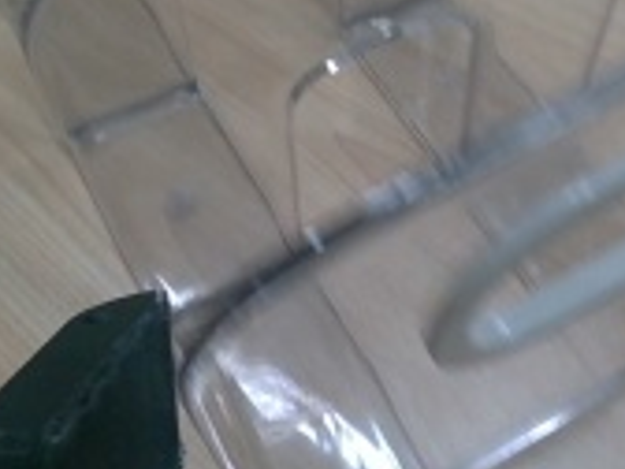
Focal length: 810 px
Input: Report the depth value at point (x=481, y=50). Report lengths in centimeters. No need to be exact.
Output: About 28cm.
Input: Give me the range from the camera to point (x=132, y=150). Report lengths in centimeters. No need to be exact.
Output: About 27cm.
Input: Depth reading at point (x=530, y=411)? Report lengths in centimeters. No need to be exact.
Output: About 21cm.
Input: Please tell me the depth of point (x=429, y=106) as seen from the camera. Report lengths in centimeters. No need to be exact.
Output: About 27cm.
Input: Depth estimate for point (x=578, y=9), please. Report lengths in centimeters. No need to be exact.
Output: About 29cm.
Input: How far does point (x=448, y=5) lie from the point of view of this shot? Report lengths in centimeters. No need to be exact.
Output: About 29cm.
